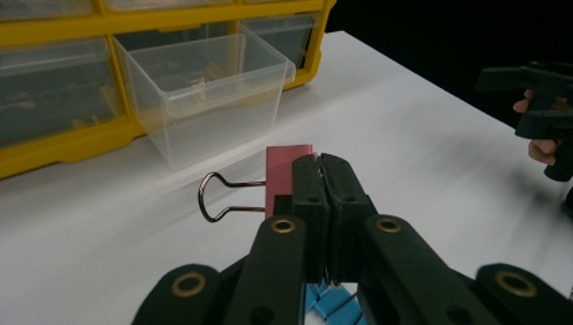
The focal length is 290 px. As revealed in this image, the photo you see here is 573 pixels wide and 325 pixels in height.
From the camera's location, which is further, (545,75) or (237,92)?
(545,75)

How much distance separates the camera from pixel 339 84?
45.6 cm

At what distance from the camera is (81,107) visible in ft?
0.83

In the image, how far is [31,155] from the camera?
23.8 cm

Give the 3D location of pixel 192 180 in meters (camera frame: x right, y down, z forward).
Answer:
(-0.090, 0.017, 0.280)

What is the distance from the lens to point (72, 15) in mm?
208

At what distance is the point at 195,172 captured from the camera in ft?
0.94

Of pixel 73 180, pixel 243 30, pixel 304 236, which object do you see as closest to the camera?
pixel 304 236

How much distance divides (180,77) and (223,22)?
0.07 metres

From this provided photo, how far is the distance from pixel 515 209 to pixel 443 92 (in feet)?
0.79

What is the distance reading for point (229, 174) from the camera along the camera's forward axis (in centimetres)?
29.3

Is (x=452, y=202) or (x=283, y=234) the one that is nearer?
(x=283, y=234)

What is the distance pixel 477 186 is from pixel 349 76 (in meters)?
0.25

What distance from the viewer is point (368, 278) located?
7.3cm

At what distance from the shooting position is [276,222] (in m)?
0.07

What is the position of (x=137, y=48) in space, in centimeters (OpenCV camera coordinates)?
(-13.0, -9.9, 25.3)

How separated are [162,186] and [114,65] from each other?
0.11m
